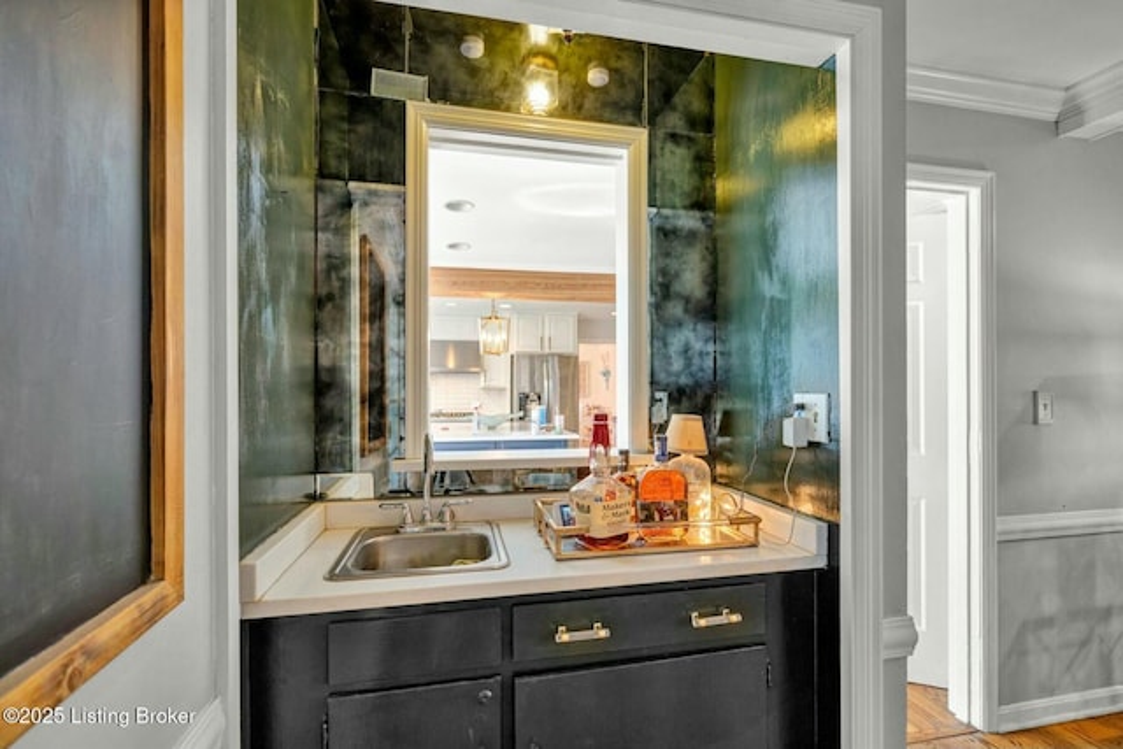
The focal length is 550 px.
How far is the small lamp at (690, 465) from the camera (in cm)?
163.5
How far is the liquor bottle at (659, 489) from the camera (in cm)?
153.6
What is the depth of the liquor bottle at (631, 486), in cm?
159.1
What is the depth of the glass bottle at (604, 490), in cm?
141.6
